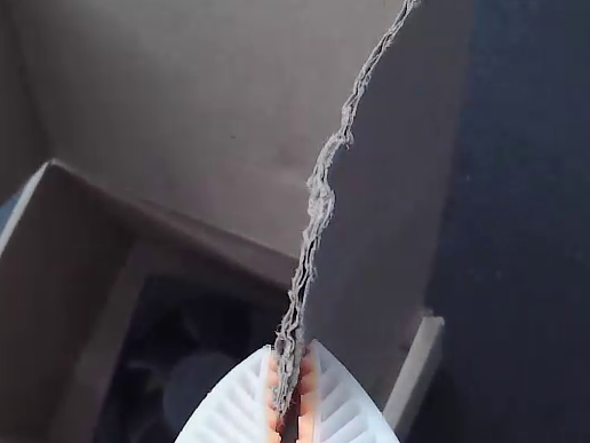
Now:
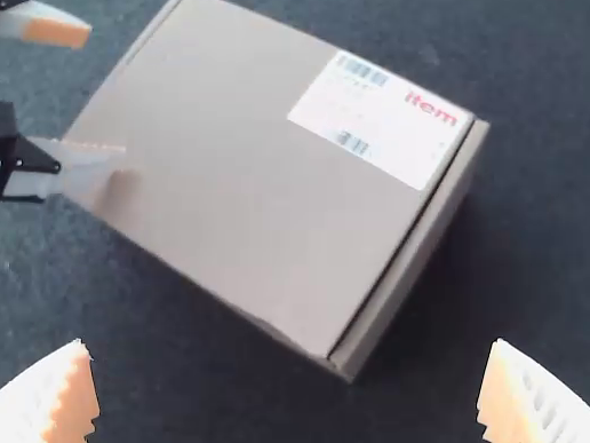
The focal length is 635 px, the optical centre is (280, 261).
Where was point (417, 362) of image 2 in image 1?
out of view
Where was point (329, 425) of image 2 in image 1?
out of view
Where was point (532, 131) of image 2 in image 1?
[530, 283]
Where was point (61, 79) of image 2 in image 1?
out of view
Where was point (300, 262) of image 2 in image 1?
out of view
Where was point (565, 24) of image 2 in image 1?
[569, 122]
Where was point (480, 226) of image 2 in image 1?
[463, 421]
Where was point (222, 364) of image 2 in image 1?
out of view
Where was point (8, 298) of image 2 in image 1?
out of view
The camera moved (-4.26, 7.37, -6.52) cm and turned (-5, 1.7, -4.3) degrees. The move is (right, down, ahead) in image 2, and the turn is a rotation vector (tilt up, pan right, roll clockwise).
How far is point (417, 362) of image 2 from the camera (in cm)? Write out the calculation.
In image 1: out of view, so can't triangulate
Depth ~ 32.4 cm
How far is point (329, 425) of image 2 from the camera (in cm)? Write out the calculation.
In image 1: out of view, so can't triangulate
Depth ~ 32.3 cm
